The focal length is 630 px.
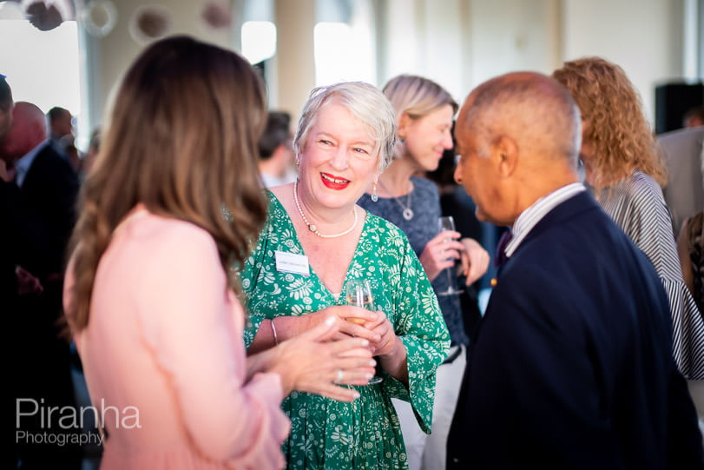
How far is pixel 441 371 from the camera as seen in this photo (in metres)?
2.67

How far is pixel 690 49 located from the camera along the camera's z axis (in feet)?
29.0

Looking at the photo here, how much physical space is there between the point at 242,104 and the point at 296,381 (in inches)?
21.8

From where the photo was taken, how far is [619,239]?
133cm

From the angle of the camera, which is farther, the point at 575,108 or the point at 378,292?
the point at 378,292

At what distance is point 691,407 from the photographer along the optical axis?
4.71 ft

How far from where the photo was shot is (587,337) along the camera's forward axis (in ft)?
4.08

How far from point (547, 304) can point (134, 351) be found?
0.76m

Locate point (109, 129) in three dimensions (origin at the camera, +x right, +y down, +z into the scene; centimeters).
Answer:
(-41, -18, 108)

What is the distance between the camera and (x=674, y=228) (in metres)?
2.95

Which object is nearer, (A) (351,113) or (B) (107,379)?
(B) (107,379)

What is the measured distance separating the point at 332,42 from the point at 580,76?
8.07 metres

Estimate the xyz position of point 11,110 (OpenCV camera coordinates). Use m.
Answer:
(-1.39, -0.51, 2.59)

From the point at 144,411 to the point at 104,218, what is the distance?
1.10 ft

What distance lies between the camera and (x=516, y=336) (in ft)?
4.01

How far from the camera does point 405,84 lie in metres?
2.76

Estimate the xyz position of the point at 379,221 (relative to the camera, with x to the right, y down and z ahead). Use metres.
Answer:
(0.09, -0.04, 2.03)

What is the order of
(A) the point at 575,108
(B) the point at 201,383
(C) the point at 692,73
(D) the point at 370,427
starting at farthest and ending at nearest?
(C) the point at 692,73, (D) the point at 370,427, (A) the point at 575,108, (B) the point at 201,383

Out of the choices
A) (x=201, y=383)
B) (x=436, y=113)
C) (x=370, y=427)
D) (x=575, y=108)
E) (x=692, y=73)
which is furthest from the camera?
(x=692, y=73)

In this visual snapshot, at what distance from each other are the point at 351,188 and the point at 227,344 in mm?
926

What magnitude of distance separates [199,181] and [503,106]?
0.70m

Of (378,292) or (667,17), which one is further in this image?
(667,17)

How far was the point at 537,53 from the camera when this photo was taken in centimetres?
963
